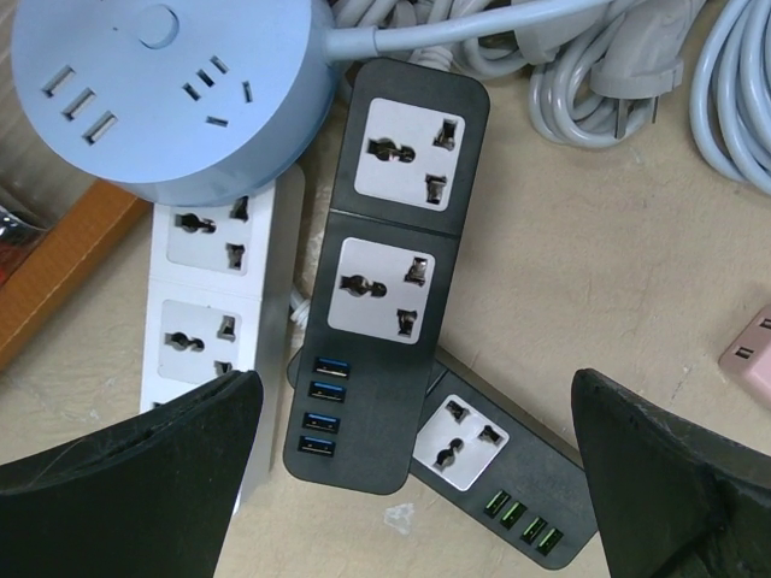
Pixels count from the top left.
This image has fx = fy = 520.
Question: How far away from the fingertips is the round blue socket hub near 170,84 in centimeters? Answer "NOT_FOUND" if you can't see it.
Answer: Approximately 12.6 centimeters.

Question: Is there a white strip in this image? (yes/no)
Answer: Yes.

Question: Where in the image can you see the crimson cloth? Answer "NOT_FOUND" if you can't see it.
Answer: NOT_FOUND

